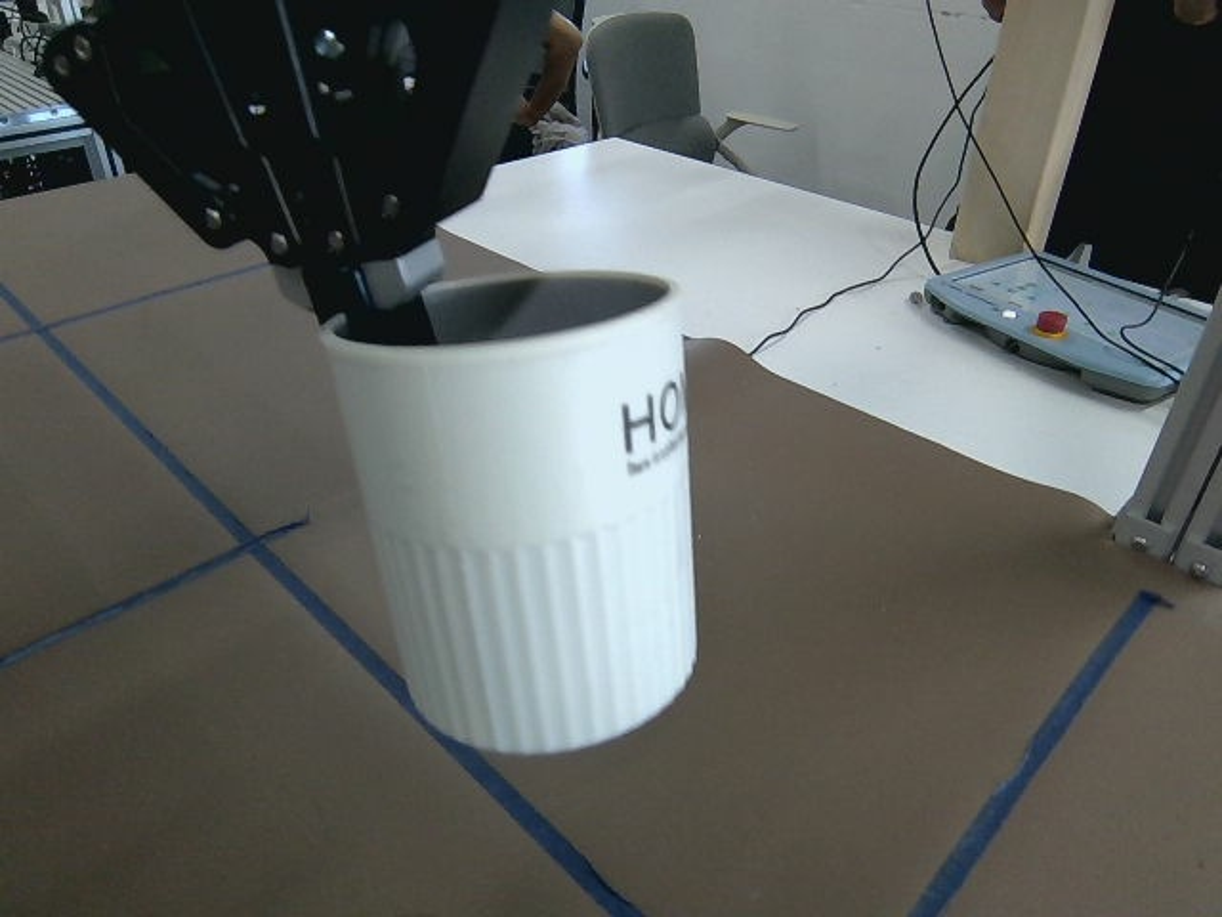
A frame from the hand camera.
(1) Longest visible extent of the cup?
Solution: 13 cm.
(2) Hey, how wide's the cup?
Solution: 8 cm.
(3) camera to the cup distance pls
Solution: 19 cm.
